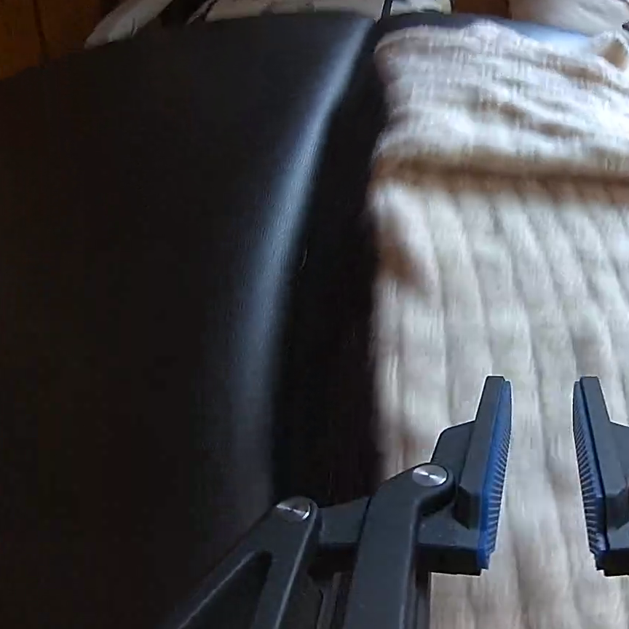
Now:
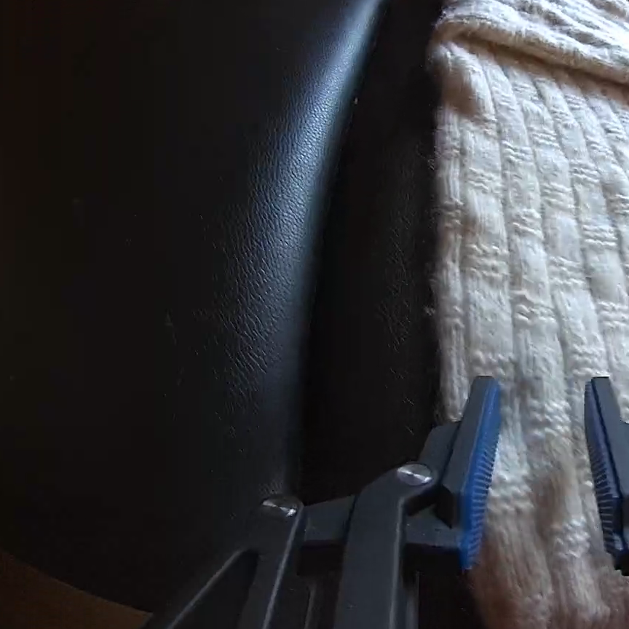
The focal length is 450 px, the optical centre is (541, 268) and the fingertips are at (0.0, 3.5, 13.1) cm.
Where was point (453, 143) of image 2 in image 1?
[389, 332]
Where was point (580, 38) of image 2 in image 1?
[545, 131]
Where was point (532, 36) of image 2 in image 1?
[481, 149]
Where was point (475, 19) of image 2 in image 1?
[412, 145]
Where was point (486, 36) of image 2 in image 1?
[428, 163]
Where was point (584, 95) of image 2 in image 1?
[555, 206]
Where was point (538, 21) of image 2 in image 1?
[493, 121]
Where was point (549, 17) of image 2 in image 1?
[506, 110]
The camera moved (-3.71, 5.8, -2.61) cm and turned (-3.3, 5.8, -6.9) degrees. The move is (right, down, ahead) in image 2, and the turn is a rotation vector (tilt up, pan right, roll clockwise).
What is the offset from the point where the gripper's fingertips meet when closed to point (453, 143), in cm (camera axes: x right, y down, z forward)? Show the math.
Match in image 1: (389, 332)
Lens distortion: small
Corrected for the turn = (389, 332) rotated by (3.3, -5.8, 6.9) degrees = (332, 286)
Shift in y = 286 - 143 = 143 px
Pixels from centre = 286 - 268 = 18 px
Depth = (focal length · move down - pixels from centre · move ahead) / shift = (450 · 5.8 - 18 · (-2.61)) / 143 = (2610 - (-46.98)) / 143 = 2656.98 / 143 = 18.6 cm
Right of the camera ≈ -3.8 cm
Down from the camera ≈ -5.4 cm
From the fingertips = (right, down, depth) - fingertips = (-3.8, -5.4, 18.6) - (0.0, 3.5, 13.1) = (-3.8, -8.9, 5.5) cm
If I closed now, would that point be between the fingertips? no
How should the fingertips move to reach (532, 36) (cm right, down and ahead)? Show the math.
Match in image 1: (481, 149)
Lens distortion: noticeable, but triangulation still works here
Corrected for the turn = (481, 149) rotated by (3.3, -5.8, 6.9) degrees = (449, 109)
Shift in x = 449 - 532 = -83 px
Pixels from centre = 449 - 541 = -92 px
Depth = (focal length · move right - pixels from centre · move ahead) / shift = (450 · (-3.71) - (-92) · (-2.61)) / (-83) = (-1669.5 - 240.12) / (-83) = -1909.62 / (-83) = 23.0 cm
Right of the camera ≈ -0.5 cm
Down from the camera ≈ -13.1 cm
From the fingertips = (right, down, depth) - fingertips = (-0.5, -13.1, 23.0) - (0.0, 3.5, 13.1) = (-0.5, -16.6, 9.9) cm
If I closed now, would that point be between the fingertips? no
